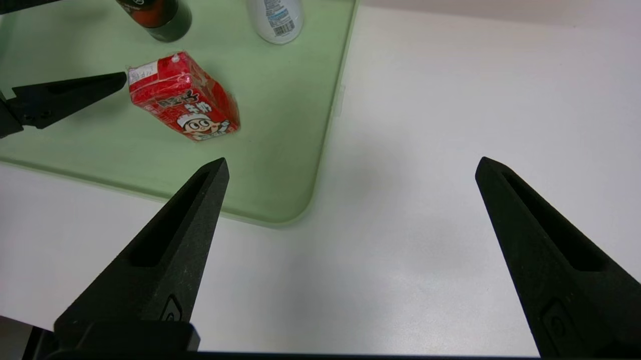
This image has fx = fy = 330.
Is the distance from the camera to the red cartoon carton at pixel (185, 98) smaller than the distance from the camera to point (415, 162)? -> Yep
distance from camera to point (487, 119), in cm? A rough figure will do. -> 28
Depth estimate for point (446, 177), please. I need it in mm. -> 280
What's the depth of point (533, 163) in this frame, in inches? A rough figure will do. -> 11
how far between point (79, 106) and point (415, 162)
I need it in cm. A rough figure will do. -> 28
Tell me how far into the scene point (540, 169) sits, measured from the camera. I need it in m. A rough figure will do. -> 0.27
